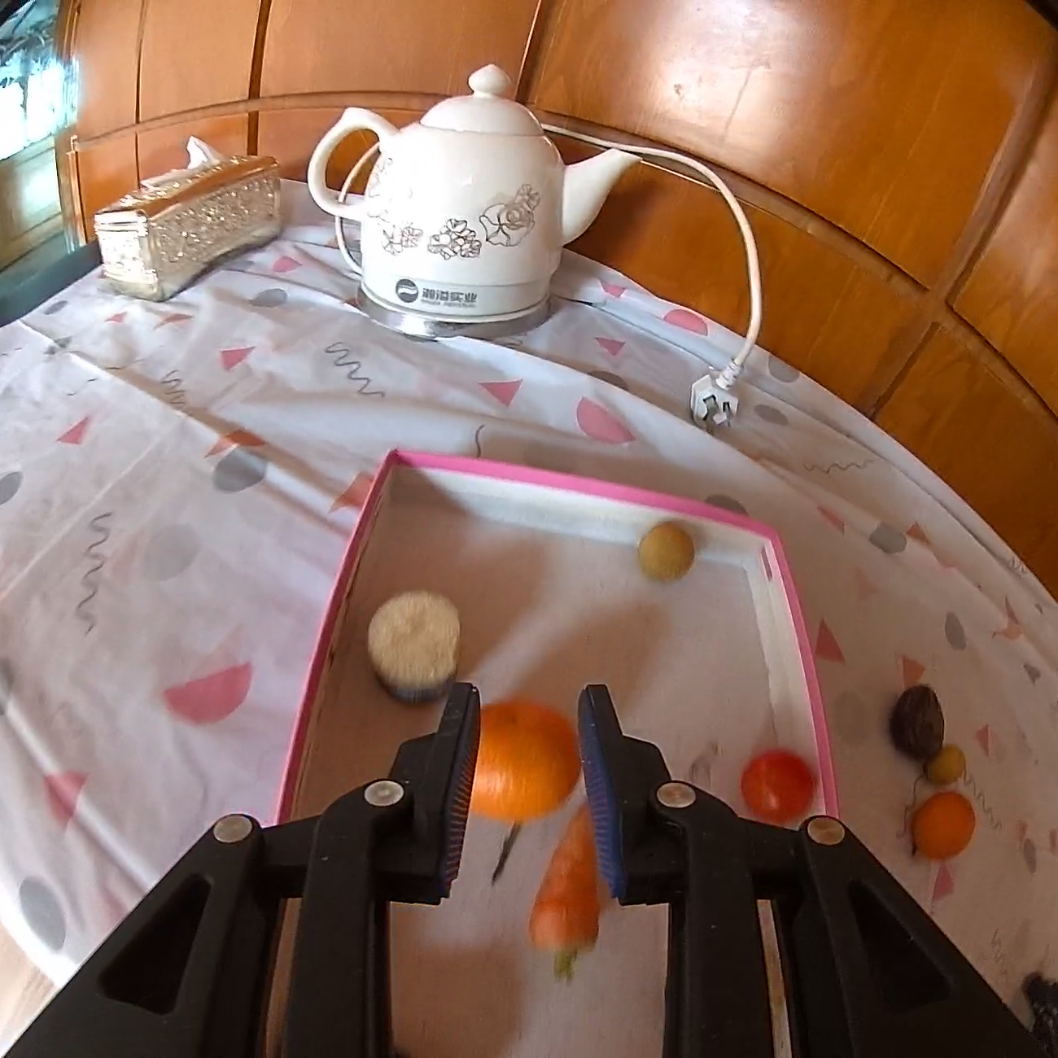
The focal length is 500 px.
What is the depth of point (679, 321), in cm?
36.0
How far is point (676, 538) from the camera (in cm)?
21.5
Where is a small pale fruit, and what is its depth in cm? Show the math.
Location: (667, 548)
Edges: (666, 522), (666, 580)
Size in pixels = 580 - 522 = 58 px
Physical size ≈ 2.6 cm
Distance = focal length · physical size / size in pixels = 500 · 2.6 / 58 = 22.4 cm
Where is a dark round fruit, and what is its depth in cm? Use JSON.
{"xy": [916, 718], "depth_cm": 19.8}
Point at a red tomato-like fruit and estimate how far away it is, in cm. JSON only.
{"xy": [776, 780], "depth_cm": 15.7}
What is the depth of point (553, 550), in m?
0.222
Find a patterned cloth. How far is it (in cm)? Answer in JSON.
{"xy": [120, 494], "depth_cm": 19.6}
